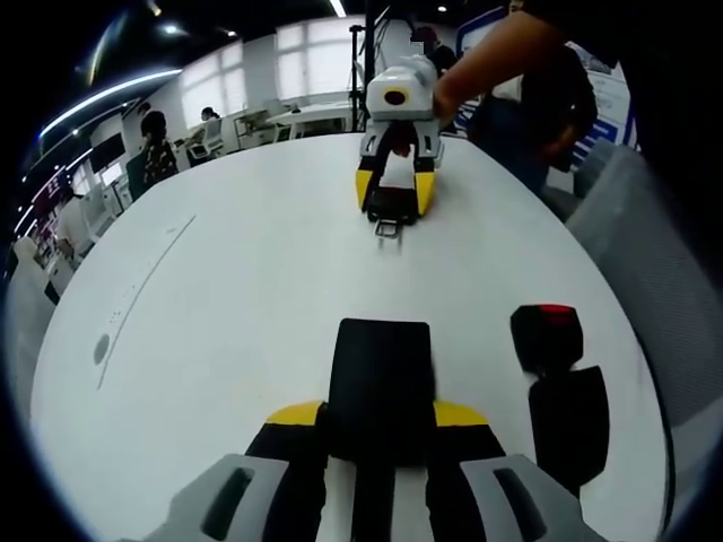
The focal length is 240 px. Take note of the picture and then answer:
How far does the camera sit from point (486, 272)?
19.6 centimetres

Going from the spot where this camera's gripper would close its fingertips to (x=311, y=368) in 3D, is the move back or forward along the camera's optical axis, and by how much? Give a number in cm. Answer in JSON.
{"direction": "forward", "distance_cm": 2.7}

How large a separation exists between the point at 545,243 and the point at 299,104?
13.265ft

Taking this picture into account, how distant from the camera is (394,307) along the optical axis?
0.569ft

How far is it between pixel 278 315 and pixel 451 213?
0.216 meters

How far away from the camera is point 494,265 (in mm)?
203

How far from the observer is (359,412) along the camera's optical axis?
0.094 metres

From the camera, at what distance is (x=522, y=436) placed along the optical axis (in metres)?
0.105

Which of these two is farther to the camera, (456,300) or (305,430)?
(456,300)

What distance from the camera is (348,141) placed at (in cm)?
50.8

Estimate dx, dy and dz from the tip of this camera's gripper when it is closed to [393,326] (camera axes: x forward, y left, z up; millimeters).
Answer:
(4, -6, 40)

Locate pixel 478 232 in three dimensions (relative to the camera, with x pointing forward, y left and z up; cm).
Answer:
(23.8, -11.3, 6.3)

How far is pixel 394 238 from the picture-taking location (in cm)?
22.5

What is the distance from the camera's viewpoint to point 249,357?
14.6cm

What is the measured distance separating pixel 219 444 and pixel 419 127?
1.155ft

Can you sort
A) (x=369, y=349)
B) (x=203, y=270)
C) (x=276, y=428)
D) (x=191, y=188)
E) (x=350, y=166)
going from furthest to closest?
(x=191, y=188) → (x=350, y=166) → (x=203, y=270) → (x=369, y=349) → (x=276, y=428)

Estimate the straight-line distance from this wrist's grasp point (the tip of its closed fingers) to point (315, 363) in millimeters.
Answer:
52

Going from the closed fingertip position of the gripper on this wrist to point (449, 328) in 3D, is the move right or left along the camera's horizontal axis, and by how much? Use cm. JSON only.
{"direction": "right", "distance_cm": 4.9}

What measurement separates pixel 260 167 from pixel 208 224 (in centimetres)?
22.3

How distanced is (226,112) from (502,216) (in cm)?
460.1

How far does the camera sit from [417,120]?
9.09 inches

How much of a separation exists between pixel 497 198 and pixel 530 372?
263 millimetres

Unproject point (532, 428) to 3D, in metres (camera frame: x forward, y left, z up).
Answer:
(0.106, -0.098, -0.086)

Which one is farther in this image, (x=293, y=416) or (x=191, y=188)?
(x=191, y=188)

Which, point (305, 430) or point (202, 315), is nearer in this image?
point (305, 430)

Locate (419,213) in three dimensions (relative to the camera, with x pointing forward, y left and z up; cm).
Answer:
(24.0, -4.8, 8.0)

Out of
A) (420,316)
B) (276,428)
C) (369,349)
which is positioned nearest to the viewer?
(276,428)
